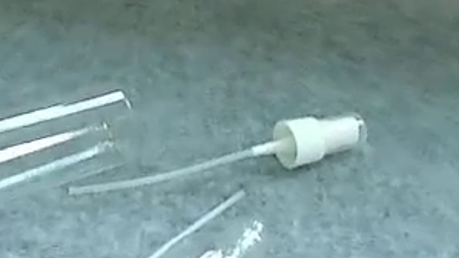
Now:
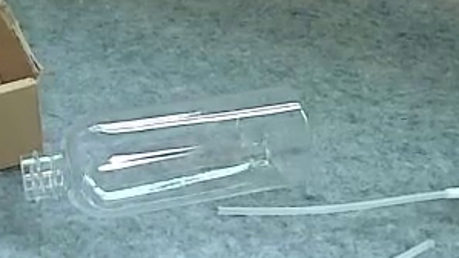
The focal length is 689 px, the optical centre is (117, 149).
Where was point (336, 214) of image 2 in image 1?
[168, 180]
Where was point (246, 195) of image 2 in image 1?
[93, 175]
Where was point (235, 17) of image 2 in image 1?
[76, 15]
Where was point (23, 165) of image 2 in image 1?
out of view
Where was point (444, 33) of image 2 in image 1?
[253, 10]
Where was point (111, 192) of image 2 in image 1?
out of view
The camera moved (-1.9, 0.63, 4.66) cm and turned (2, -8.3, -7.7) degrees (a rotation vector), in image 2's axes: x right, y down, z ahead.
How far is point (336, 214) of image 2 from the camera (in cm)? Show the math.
Same point in image 1: (168, 180)
Lens distortion: small
Corrected for the turn = (168, 180) rotated by (-2, 8.3, 7.7) degrees = (264, 219)
Parallax in x = 264 - 336 = -72 px
Pixels from centre = 264 - 117 = 147 px
Depth = (focal length × move right - pixels from centre × move ahead) / parallax = (689 × (-1.9) - 147 × 4.66) / (-72) = (-1309.1 - 685.02) / (-72) = -1994.12 / (-72) = 27.7 cm
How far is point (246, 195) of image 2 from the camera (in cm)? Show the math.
Same point in image 1: (93, 175)
Lens distortion: small
Corrected for the turn = (93, 175) rotated by (-2, 8.3, 7.7) degrees = (188, 203)
Parallax in x = 188 - 246 = -58 px
Pixels from centre = 188 - 117 = 71 px
Depth = (focal length × move right - pixels from centre × move ahead) / parallax = (689 × (-1.9) - 71 × 4.66) / (-58) = (-1309.1 - 330.86) / (-58) = -1639.96 / (-58) = 28.3 cm
